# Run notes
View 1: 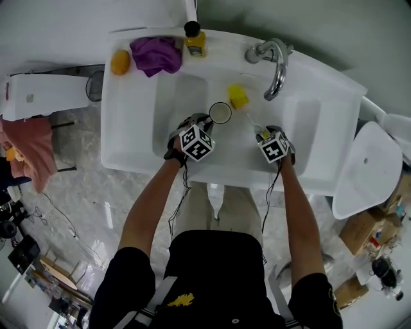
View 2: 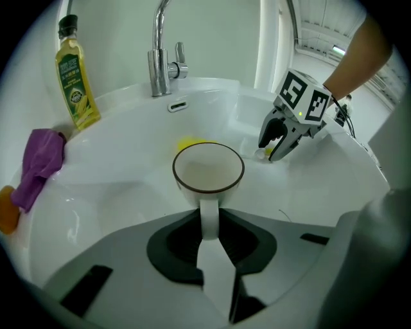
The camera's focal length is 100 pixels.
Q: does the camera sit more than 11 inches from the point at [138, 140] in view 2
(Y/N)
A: N.
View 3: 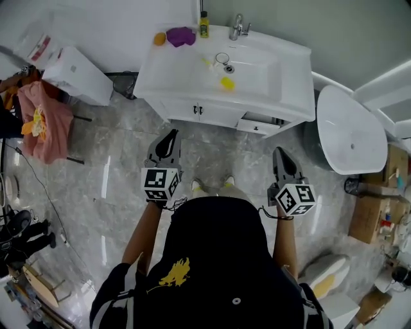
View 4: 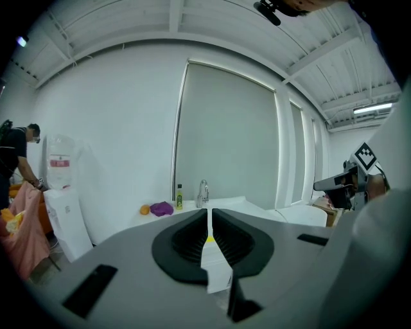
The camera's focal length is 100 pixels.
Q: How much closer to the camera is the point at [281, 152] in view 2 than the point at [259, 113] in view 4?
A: 43.9 inches.
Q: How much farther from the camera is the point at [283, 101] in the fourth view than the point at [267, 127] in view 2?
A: 42.2 inches.
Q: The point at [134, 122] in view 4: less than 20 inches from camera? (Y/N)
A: N.
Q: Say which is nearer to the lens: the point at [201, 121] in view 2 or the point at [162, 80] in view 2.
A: The point at [162, 80] in view 2.
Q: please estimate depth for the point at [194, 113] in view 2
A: 8.9 inches.
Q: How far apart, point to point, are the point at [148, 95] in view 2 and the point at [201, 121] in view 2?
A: 6.0 inches.
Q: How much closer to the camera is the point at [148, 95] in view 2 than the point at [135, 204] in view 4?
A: 20.0 inches.
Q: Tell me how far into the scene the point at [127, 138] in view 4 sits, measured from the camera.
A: 27.0 inches.
